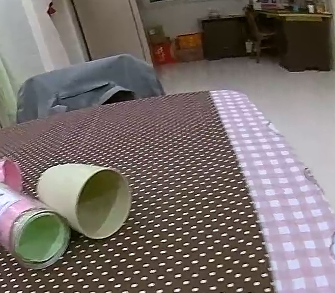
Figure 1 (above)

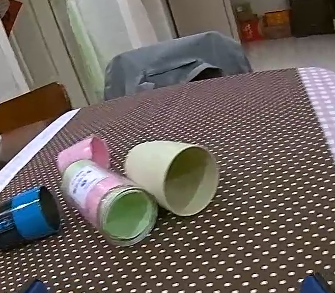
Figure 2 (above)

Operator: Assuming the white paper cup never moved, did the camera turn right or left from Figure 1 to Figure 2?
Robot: left
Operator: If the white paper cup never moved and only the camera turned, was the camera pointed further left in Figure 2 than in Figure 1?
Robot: yes
